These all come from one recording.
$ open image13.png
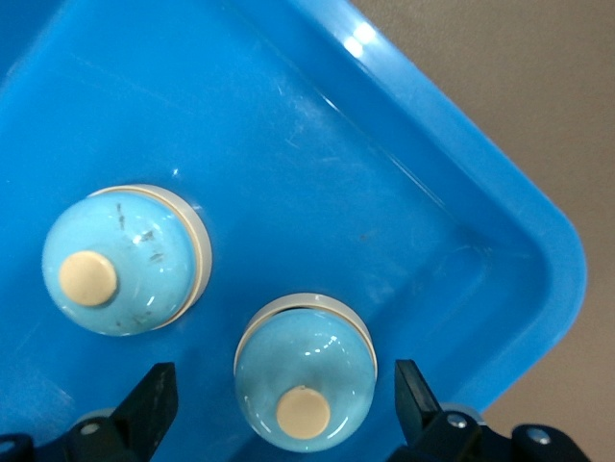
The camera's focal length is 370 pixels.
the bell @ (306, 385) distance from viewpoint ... 143 mm
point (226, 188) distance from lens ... 169 mm
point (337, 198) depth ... 168 mm
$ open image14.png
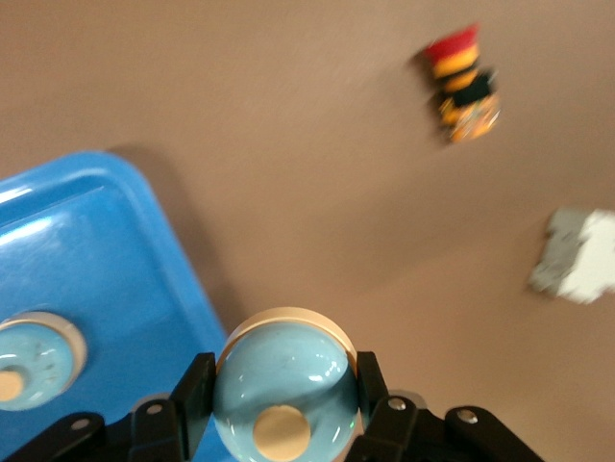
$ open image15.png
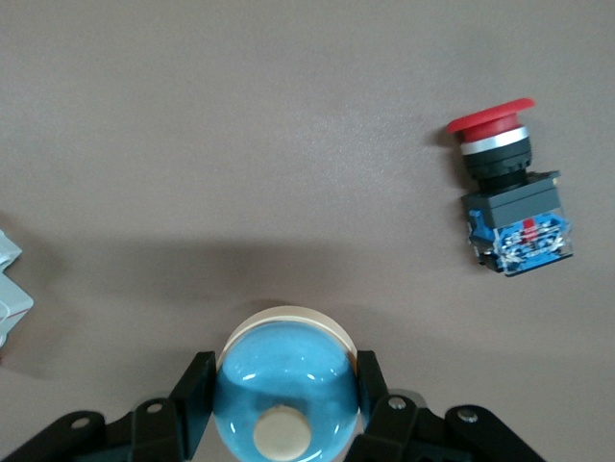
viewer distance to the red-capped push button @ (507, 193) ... 167 mm
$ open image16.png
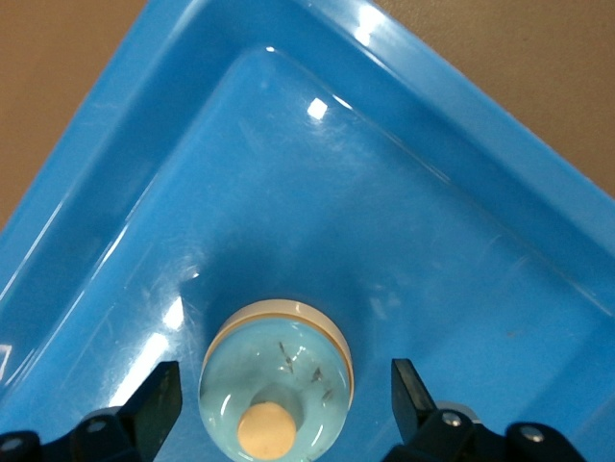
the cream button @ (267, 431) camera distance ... 125 mm
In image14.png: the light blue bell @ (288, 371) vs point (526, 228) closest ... the light blue bell @ (288, 371)
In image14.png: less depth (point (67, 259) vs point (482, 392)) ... point (67, 259)
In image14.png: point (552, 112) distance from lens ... 331 mm
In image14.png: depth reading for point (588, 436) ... 419 mm
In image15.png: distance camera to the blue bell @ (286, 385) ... 129 mm
